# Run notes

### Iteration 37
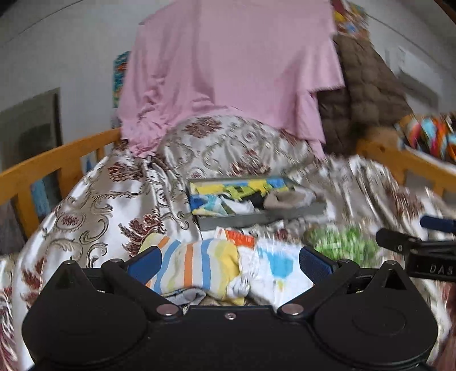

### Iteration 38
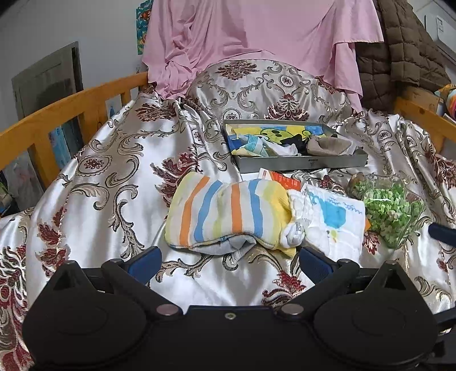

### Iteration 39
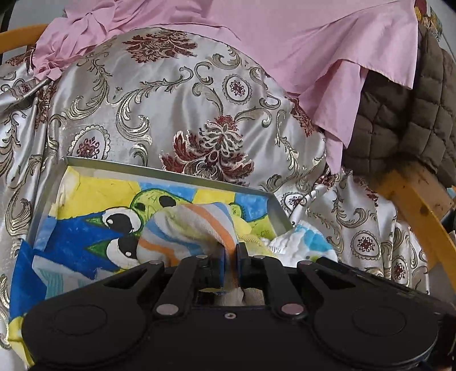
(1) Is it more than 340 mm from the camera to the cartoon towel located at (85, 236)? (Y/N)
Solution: N.
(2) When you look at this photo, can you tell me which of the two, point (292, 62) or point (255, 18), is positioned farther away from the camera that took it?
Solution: point (292, 62)
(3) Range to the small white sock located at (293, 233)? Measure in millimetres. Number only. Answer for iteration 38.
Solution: 223
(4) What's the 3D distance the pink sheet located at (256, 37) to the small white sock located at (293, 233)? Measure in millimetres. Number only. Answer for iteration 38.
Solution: 1087
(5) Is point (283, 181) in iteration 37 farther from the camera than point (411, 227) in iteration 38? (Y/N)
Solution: Y.
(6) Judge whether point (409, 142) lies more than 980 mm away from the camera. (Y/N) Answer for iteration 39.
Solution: N.
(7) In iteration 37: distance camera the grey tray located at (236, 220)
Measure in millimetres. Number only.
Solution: 483
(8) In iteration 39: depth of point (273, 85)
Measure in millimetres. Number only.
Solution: 455
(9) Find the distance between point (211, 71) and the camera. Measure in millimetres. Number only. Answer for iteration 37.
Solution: 1056
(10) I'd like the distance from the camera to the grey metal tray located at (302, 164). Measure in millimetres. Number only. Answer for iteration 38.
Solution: 448
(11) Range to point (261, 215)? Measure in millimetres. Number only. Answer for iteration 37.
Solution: 499
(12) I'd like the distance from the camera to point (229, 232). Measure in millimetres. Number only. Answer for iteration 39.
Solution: 150
